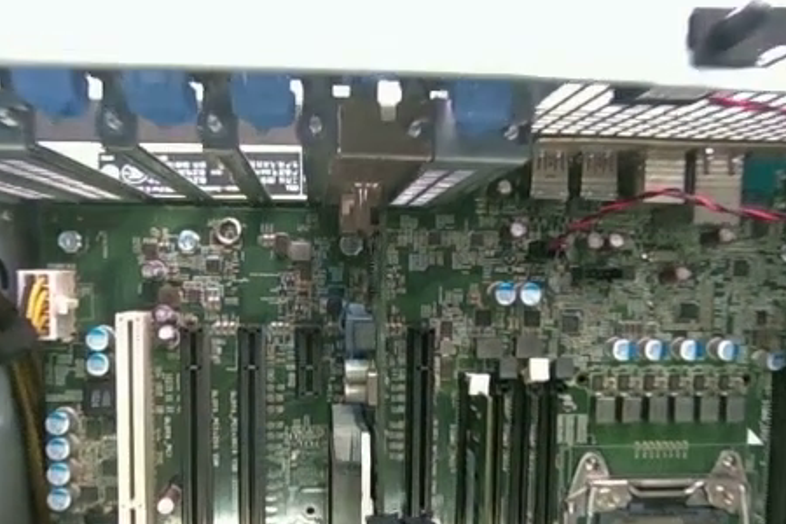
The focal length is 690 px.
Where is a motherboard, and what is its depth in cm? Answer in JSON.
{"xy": [271, 376], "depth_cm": 25.2}
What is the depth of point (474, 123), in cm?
13.6
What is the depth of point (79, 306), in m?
0.245
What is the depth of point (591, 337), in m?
0.260
